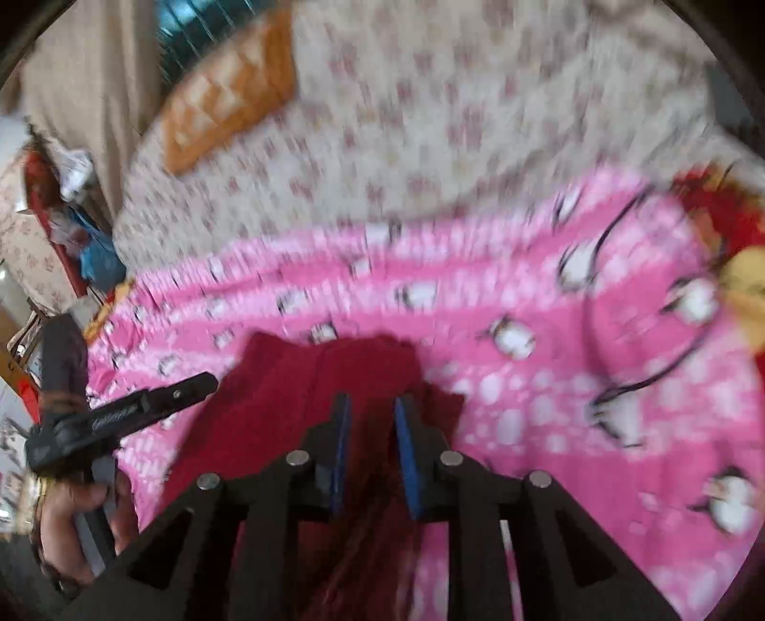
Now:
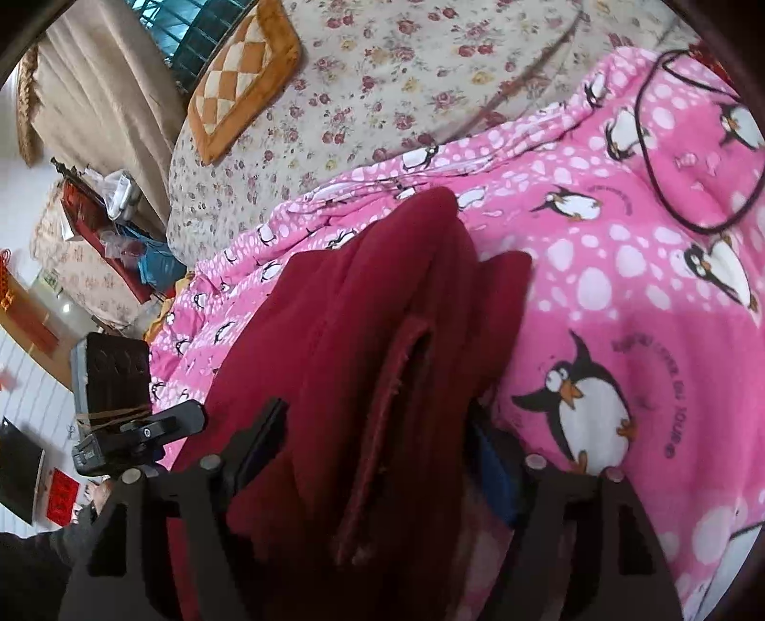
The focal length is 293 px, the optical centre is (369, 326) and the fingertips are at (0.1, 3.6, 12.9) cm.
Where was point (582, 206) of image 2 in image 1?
[519, 341]
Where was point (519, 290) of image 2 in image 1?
[455, 424]
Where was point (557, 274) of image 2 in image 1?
[485, 409]
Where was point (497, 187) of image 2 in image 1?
[449, 291]
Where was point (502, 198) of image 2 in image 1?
[451, 312]
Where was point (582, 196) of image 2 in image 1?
[522, 324]
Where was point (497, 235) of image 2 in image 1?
[441, 356]
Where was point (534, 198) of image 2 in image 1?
[480, 321]
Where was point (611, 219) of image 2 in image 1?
[540, 361]
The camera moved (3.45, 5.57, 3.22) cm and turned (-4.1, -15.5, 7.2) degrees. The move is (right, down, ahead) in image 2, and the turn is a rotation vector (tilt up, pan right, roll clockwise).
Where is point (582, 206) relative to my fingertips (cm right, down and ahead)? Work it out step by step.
Match in image 1: (519, 341)
Lens distortion: too large to triangulate
Depth by eye ~ 13.7 cm
Right of the camera ~ 13.4 cm
Down from the camera ~ -7.6 cm
From the fingertips = (right, down, depth) - fingertips = (13.4, -7.6, 13.7) - (0.1, 3.6, 12.9) = (13.3, -11.2, 0.8) cm
Between the fingers? no
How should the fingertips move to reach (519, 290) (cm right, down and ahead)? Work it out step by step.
Match in image 1: (455, 424)
Lens distortion: too large to triangulate
Depth by eye ~ 11.9 cm
Right of the camera ~ 6.8 cm
Down from the camera ~ -1.6 cm
From the fingertips = (right, down, depth) - fingertips = (6.8, -1.6, 11.9) - (0.1, 3.6, 12.9) = (6.7, -5.2, -1.0) cm
Between the fingers? no
